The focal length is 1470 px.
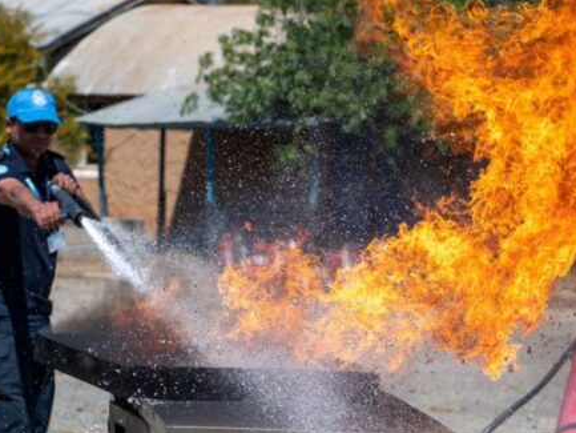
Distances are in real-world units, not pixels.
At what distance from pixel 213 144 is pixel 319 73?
6.63 metres

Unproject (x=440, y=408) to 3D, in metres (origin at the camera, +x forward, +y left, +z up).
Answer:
(10.76, -1.12, -1.40)

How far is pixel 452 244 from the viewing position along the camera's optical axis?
548cm

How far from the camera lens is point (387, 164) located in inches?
721

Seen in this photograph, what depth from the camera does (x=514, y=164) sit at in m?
5.75

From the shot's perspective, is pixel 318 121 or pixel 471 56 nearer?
pixel 471 56

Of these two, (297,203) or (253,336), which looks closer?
(253,336)

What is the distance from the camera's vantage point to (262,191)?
24.0m

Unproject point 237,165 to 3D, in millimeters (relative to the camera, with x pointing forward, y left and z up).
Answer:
(25752, 880, 880)

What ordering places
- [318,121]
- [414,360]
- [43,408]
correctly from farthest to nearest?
[318,121] → [414,360] → [43,408]

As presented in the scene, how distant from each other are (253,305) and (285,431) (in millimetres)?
1336

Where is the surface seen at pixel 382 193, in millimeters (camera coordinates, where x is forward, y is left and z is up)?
(19577, -1255, 300)

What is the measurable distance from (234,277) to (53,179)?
120 cm

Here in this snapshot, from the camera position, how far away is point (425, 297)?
535cm

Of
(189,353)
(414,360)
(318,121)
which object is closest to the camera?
(189,353)

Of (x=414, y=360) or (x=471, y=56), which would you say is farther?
(x=414, y=360)

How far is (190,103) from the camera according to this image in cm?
2289

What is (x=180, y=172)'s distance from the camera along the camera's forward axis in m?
27.5

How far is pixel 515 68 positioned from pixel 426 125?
386 inches

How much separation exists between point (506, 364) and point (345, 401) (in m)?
1.28

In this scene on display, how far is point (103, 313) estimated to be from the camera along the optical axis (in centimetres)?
1646

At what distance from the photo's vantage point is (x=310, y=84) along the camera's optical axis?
18.7 m

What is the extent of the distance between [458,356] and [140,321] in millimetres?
3352
